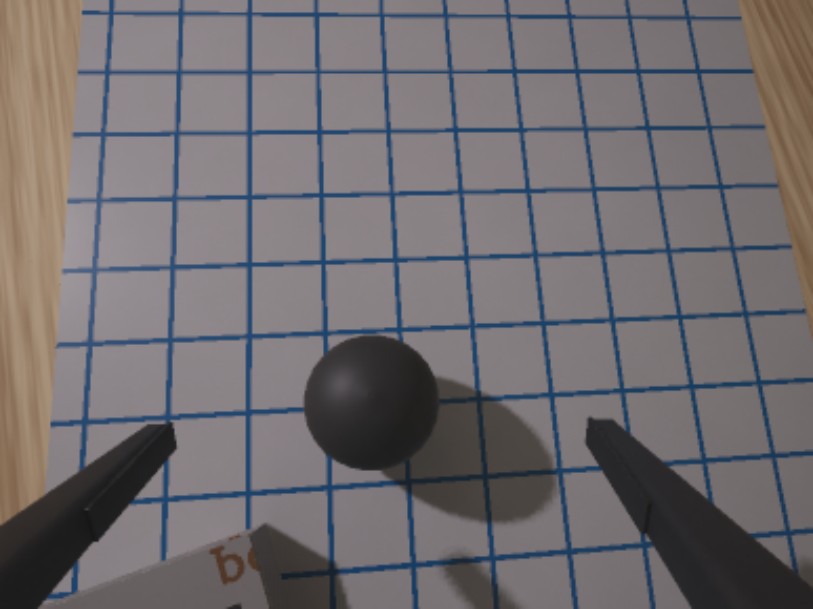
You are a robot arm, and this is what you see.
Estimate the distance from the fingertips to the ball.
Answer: About 2.4 cm straight-line.
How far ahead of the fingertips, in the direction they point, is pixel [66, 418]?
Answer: That'd be 5.6 cm.
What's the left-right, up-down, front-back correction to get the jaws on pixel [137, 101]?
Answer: 11.3 cm to the left, 9.4 cm up and 12.6 cm forward to reach pixel [137, 101].
